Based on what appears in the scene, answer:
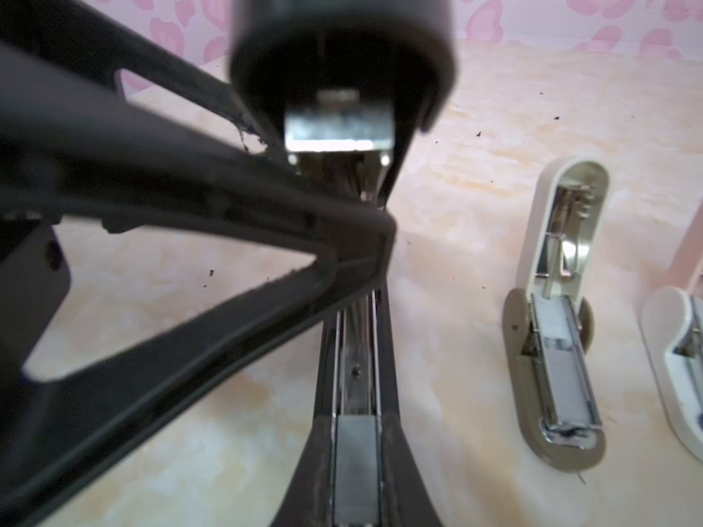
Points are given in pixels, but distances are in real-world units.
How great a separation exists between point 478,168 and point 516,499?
0.665ft

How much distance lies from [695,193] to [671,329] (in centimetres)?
14.5

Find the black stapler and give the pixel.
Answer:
[355, 328]

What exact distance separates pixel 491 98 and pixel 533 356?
288mm

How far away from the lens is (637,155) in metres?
0.234

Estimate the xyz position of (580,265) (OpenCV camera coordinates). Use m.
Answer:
(0.096, 0.001, 0.123)

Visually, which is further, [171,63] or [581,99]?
[581,99]

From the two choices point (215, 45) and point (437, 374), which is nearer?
point (437, 374)

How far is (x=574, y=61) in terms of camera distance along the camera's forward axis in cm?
37.1

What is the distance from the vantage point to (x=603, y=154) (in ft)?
0.776

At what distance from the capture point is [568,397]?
0.110 m

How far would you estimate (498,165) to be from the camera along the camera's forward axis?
9.26 inches

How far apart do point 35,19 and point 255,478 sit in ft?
0.491

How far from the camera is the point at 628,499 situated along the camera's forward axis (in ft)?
0.336

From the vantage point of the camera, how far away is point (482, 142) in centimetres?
26.0

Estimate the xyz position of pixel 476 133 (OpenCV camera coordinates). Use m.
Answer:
(0.115, -0.111, 0.269)

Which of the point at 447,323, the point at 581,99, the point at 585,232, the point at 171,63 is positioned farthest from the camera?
the point at 581,99

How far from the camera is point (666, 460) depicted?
10.9 cm
